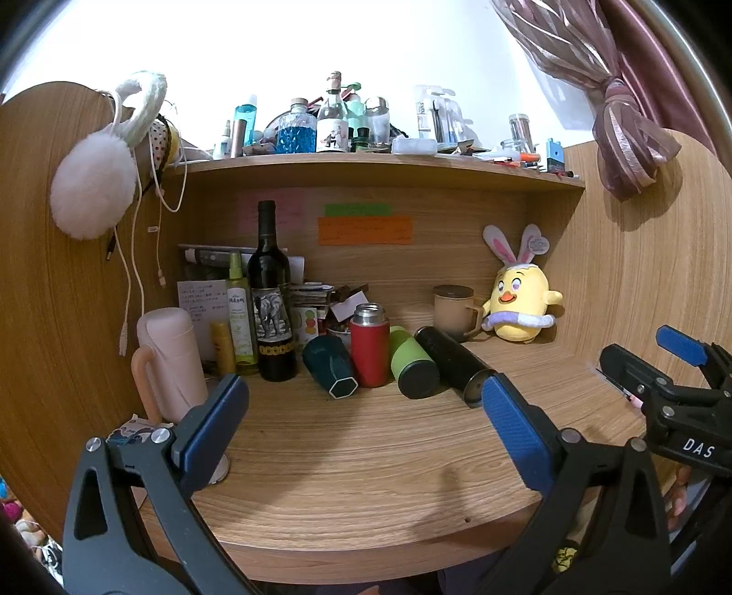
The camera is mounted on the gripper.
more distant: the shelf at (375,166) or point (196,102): point (196,102)
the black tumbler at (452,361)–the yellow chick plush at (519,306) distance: 244 millimetres
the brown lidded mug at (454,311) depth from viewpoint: 573 millimetres
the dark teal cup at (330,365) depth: 403 millimetres
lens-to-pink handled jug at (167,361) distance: 272 millimetres
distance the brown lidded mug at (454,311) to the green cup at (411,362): 230 millimetres
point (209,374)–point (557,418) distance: 581 millimetres
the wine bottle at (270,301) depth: 411 millimetres
